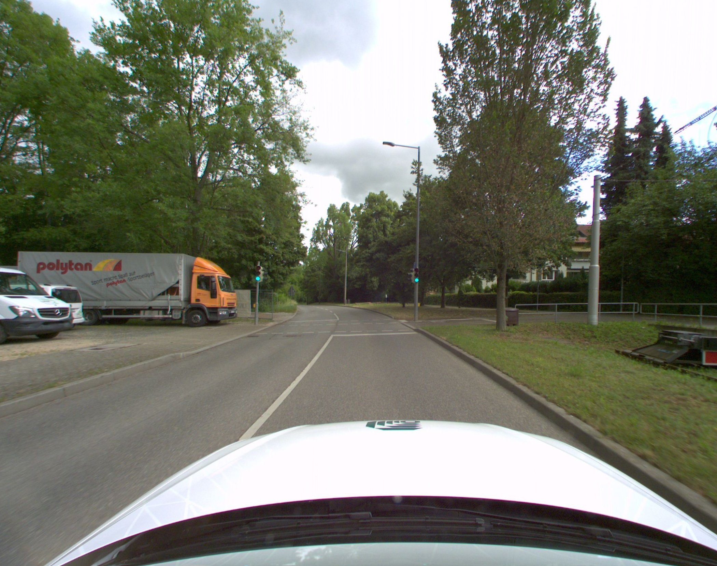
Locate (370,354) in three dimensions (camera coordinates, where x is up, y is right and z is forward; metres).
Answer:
(-1.88, 0.36, 8.81)

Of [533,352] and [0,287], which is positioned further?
[0,287]

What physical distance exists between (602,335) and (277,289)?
98.1 ft

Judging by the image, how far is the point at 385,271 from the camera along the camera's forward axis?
33906 mm

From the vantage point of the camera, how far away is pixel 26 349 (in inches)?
380

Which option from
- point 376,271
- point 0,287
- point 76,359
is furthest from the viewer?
point 376,271

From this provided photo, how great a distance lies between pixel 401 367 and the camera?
7000 mm

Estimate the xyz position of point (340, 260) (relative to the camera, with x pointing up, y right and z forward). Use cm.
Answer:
(461, -341, 7062)

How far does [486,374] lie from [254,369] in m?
4.80

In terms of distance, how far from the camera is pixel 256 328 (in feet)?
54.4

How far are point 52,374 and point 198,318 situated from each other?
34.5ft

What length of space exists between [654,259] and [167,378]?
24432 millimetres

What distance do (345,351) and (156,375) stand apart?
4.35 meters

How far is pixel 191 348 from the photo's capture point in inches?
405

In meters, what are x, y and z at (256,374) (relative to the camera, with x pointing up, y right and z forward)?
(-1.82, -1.99, 6.78)

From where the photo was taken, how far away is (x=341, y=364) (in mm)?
7614

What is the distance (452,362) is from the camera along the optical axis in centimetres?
729

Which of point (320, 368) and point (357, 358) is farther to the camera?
point (357, 358)

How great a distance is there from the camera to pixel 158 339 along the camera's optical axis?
12.1m

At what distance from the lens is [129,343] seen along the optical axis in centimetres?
1092

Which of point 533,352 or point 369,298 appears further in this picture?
point 369,298

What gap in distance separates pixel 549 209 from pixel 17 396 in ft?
38.4

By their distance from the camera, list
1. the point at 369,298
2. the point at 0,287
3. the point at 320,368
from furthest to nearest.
the point at 369,298 → the point at 0,287 → the point at 320,368
